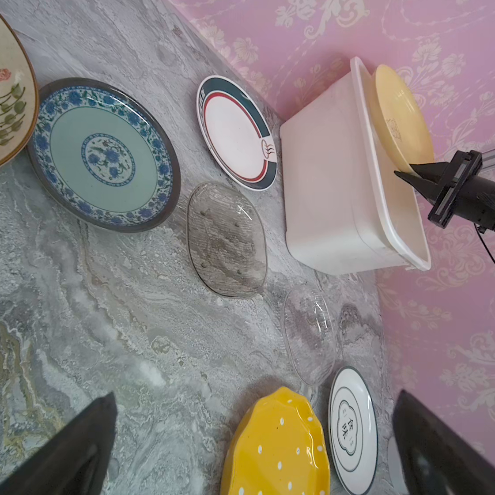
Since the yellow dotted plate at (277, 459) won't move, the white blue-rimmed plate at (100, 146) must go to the right in the image to meet it.
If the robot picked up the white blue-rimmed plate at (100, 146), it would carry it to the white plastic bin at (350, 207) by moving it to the right in the frame.
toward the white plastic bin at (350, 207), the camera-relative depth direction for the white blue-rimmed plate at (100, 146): farther
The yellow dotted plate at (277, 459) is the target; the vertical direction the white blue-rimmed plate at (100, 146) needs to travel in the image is down.
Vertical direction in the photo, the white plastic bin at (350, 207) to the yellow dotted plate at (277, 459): down.
